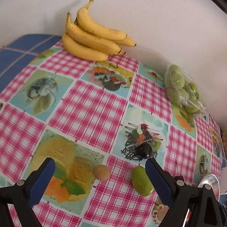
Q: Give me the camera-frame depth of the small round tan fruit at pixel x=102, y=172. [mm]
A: The camera is 163 mm from the small round tan fruit at pixel x=102, y=172.
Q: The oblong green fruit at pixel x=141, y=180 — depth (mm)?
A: 157 mm or so.
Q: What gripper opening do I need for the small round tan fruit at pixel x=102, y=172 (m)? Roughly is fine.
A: 0.03 m, roughly.
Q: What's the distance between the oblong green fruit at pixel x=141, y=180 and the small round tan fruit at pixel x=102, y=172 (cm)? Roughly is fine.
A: Roughly 7 cm in a straight line.
